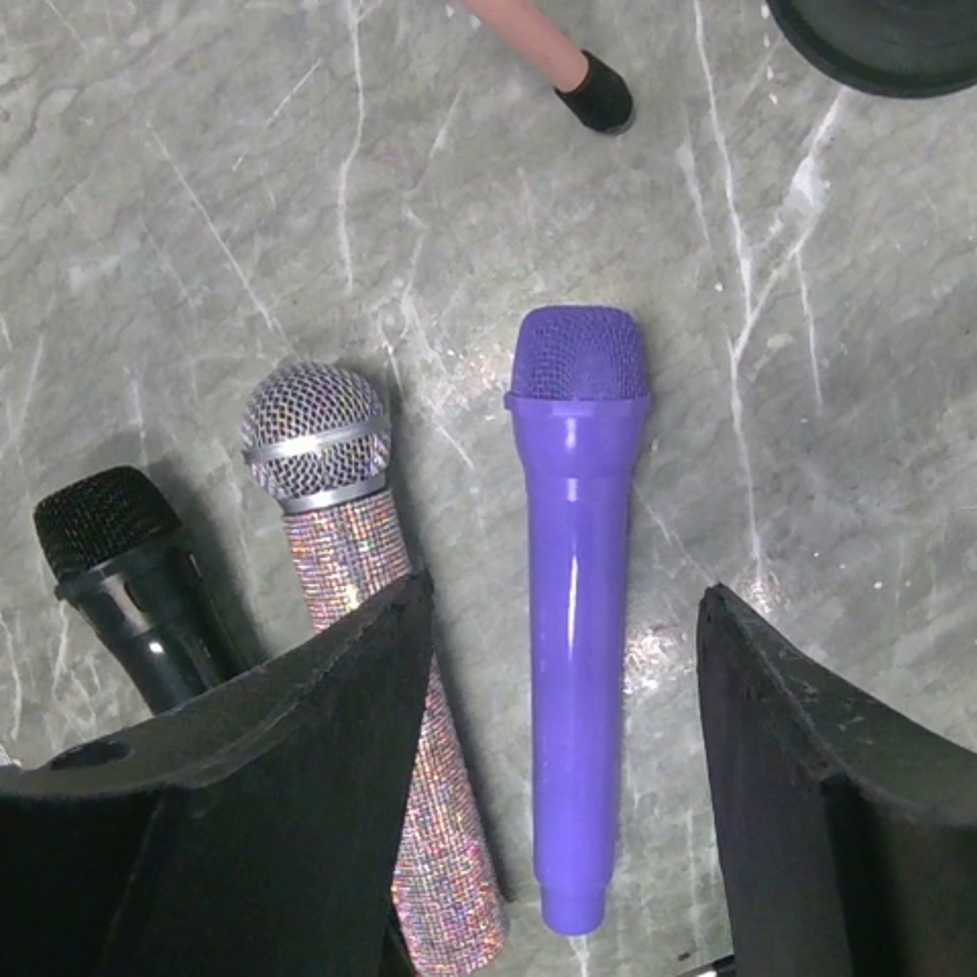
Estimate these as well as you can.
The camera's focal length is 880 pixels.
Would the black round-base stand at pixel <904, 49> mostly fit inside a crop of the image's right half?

yes

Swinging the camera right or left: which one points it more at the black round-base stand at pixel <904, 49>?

right

